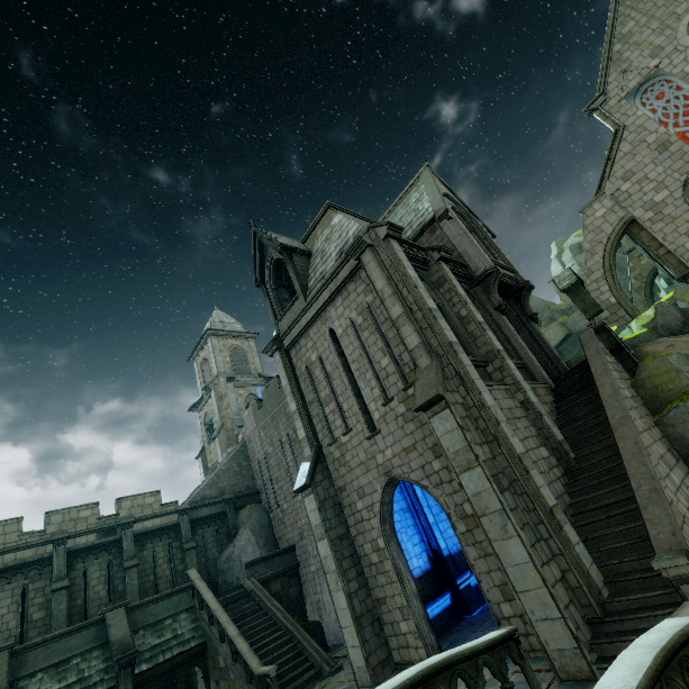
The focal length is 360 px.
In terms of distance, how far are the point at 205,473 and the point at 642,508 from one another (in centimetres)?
3152

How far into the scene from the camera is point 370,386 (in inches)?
506

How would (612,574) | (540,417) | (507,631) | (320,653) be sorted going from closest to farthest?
(507,631) < (612,574) < (540,417) < (320,653)

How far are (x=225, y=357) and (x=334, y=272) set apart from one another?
2417 centimetres

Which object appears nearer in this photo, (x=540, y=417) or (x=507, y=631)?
(x=507, y=631)

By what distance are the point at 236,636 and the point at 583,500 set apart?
12953 millimetres

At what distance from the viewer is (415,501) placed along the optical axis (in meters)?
15.6

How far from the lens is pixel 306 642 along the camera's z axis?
14.6 m

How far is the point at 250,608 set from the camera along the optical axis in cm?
1653

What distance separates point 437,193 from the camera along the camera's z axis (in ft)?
63.9

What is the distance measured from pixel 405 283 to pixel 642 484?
7680 millimetres

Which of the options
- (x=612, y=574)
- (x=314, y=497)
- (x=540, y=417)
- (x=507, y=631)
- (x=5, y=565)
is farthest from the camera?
(x=5, y=565)

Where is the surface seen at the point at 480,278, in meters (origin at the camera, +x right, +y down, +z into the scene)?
(6.32, -3.12, 16.85)

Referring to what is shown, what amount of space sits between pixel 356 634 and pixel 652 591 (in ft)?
26.6

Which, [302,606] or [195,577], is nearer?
[195,577]

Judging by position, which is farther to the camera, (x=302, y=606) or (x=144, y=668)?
(x=302, y=606)

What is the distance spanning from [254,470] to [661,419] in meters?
22.2

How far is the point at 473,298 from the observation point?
16674 millimetres

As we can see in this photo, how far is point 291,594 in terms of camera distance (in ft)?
62.5

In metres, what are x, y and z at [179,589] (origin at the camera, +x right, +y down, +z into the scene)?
(-7.52, 11.09, 16.27)

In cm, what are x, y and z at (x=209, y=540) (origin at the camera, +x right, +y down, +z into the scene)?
(-799, 1151, 2117)

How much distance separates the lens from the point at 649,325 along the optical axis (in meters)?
15.6

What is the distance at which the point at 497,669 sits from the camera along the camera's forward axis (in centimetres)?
606
